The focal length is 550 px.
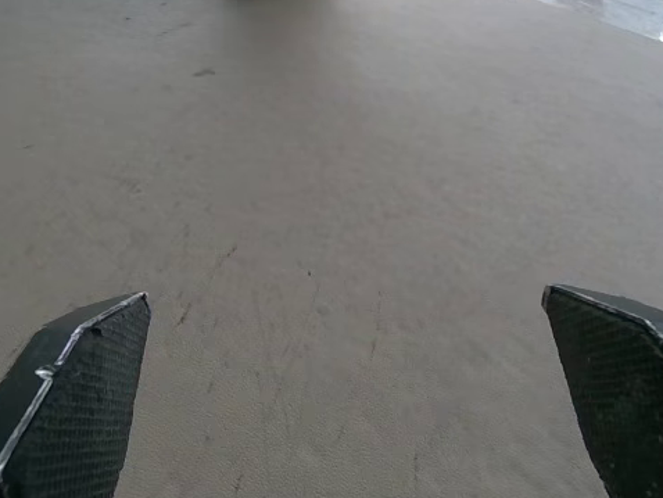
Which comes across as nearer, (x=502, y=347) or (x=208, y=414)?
(x=208, y=414)

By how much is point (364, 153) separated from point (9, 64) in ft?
0.478

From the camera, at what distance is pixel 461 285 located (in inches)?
6.38

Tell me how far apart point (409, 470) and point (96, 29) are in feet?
0.714

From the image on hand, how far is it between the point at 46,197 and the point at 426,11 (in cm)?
20.5

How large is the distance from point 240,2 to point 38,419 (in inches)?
9.74

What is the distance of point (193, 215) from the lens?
16.7 centimetres

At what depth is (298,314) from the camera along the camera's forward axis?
14.8 cm

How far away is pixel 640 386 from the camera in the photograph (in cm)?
7.7

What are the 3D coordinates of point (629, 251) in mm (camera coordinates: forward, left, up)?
(179, -95, -1)

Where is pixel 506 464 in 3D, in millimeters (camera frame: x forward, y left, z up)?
(128, -40, -49)

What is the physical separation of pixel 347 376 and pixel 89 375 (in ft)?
0.250

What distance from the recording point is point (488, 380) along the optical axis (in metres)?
0.142

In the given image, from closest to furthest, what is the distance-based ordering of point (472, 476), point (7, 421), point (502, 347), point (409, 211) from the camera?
1. point (7, 421)
2. point (472, 476)
3. point (502, 347)
4. point (409, 211)

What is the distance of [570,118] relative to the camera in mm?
227

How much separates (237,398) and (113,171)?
3.60 inches

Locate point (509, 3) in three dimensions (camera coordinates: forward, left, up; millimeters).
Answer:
(293, -94, 130)

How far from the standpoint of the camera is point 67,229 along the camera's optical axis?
0.158m

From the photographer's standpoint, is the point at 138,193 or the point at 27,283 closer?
the point at 27,283

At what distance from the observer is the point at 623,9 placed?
1.002ft

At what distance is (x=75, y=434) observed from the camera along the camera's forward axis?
2.66 inches

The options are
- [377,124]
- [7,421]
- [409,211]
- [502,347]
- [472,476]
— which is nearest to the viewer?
[7,421]

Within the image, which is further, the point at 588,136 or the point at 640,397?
the point at 588,136
